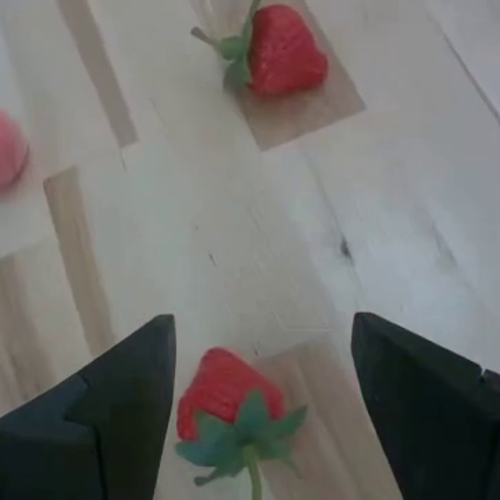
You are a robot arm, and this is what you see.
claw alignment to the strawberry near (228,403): left by 0.9 cm; down by 2.8 cm
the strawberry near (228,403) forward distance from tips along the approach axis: 0.7 cm
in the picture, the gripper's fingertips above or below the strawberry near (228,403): above
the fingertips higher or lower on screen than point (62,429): higher
